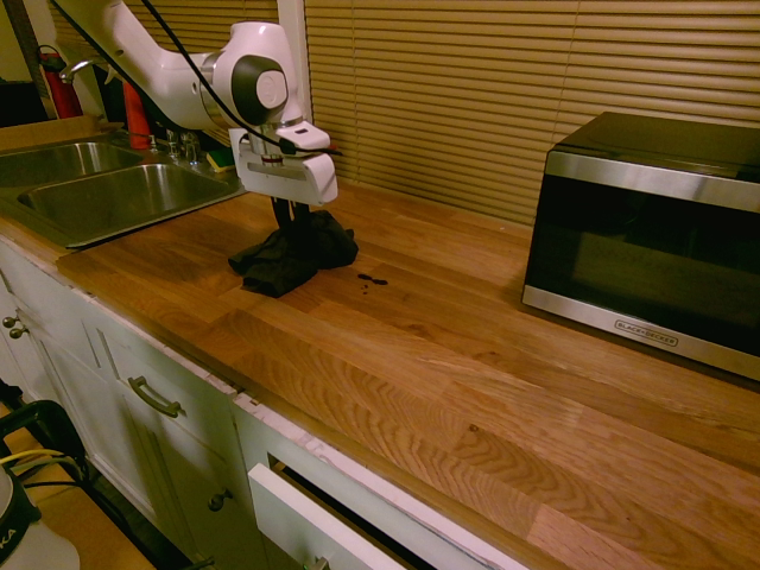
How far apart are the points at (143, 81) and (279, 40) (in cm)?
18.7
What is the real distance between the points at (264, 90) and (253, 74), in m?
0.024
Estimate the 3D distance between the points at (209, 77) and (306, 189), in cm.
20.1
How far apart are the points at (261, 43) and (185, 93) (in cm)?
12.0
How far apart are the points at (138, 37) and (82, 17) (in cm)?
8.5
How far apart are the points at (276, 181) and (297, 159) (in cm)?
8.4
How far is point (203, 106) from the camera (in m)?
0.592
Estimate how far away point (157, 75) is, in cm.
59.2
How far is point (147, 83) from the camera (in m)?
0.588
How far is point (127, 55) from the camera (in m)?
0.544
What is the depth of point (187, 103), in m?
0.597
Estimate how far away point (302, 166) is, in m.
0.695
